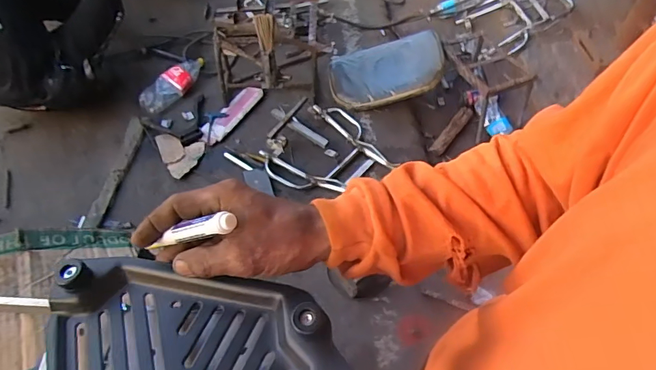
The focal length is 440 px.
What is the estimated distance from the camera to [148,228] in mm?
333

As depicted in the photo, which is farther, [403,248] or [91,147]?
[91,147]

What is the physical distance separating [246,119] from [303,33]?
0.417 m

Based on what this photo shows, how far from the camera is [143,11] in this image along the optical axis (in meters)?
2.095

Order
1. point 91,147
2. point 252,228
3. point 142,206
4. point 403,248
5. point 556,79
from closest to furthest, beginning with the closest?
point 252,228
point 403,248
point 142,206
point 91,147
point 556,79

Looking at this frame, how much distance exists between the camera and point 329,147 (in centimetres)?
168.5

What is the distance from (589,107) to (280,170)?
1.382 meters

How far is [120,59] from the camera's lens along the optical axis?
196.1 centimetres

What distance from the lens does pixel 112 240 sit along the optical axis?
54.0cm

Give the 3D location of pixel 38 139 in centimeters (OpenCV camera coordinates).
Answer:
(-109.9, -17.2, 166.0)

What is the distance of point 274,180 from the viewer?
161.1 centimetres

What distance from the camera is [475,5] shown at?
7.505ft

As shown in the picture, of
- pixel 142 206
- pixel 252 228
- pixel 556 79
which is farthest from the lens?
pixel 556 79

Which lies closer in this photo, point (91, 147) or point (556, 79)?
point (91, 147)

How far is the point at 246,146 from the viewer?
175.1 centimetres

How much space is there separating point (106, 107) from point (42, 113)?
23.2 cm

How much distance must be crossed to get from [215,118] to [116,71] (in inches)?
22.60

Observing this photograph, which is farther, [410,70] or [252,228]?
[410,70]

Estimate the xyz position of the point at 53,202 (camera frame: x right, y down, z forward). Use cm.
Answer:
(-93.1, 6.1, 148.3)

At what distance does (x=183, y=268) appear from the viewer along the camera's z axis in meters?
0.328

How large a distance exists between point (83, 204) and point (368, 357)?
3.565 ft

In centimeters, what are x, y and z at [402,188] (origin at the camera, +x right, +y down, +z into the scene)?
(5.8, 0.3, 33.8)

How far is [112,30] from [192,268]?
1.697m
